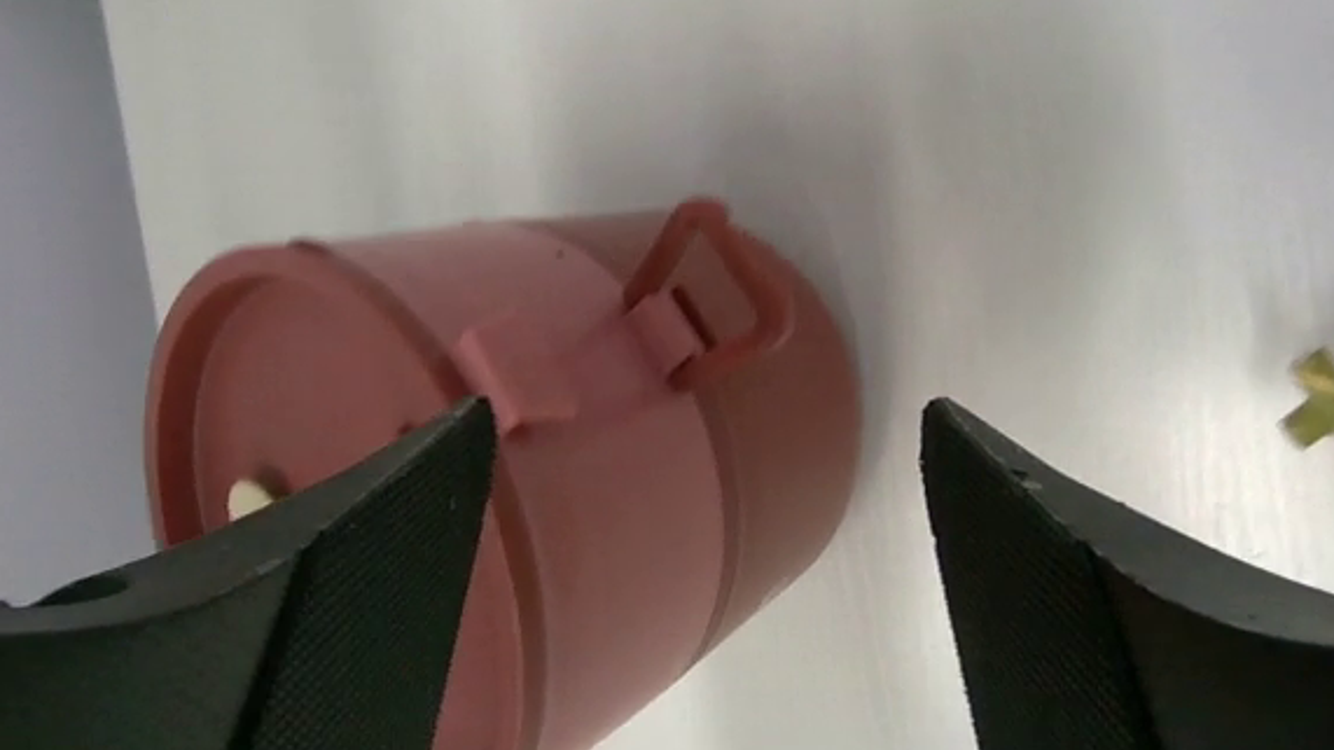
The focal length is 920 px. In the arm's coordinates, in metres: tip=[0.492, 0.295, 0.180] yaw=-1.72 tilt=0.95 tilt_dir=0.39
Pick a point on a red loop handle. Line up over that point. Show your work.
Red loop handle: at (695, 218)
Where the gripper would land: (1005, 313)
Error right in the image ≈ -0.040 m
Error up in the image ≈ 0.029 m
Image right, in the arm's axes = (cos(yaw), sin(yaw)) = (cos(-1.72), sin(-1.72)) = (-0.149, -0.989)
Image up, in the arm's axes = (-sin(yaw), cos(yaw)) = (0.989, -0.149)
Move = error right · image right + error up · image up = -0.040 · (-0.149, -0.989) + 0.029 · (0.989, -0.149) = (0.035, 0.035) m
Target = tip + move = (0.492, 0.295) + (0.035, 0.035) = (0.527, 0.330) m
Distance to move = √(0.035² + 0.035²) = 0.049 m
Already lined up (within 0.02 m)? 0.049 ≥ 0.02, so no
